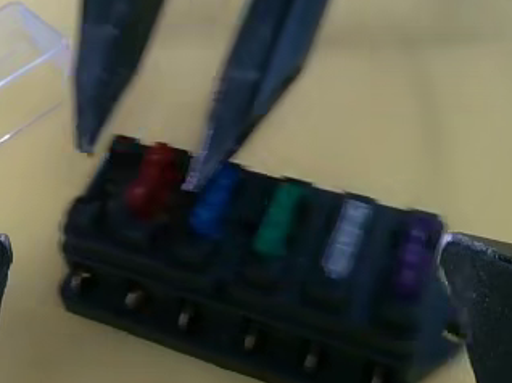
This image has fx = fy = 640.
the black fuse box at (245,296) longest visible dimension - 3.9 inches
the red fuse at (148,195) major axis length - 0.8 inches
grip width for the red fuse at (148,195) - 0.4 inches
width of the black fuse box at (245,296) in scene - 2.0 inches
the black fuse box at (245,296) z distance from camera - 6.2 inches
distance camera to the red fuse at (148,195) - 6.5 inches
